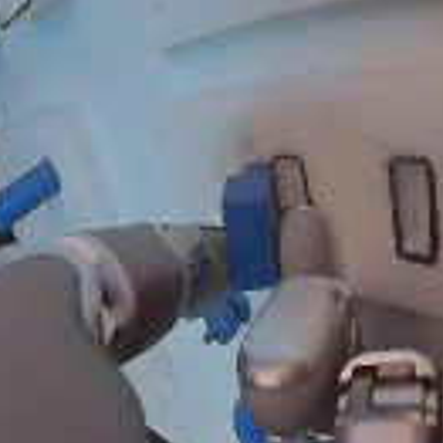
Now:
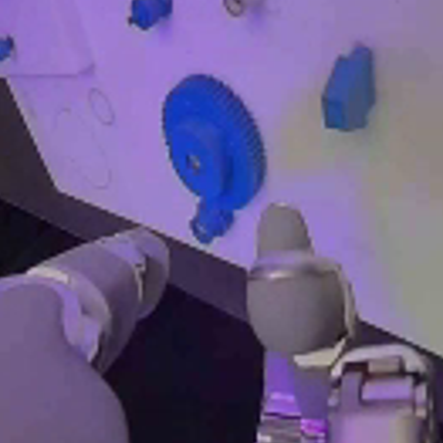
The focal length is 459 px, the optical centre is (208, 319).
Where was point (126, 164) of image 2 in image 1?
[187, 420]
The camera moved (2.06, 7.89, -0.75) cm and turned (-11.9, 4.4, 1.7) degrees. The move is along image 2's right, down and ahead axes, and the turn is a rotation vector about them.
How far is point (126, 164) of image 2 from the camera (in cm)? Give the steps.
Match in image 1: (187, 420)
Lens distortion: too large to triangulate
Estimated depth: about 31.3 cm
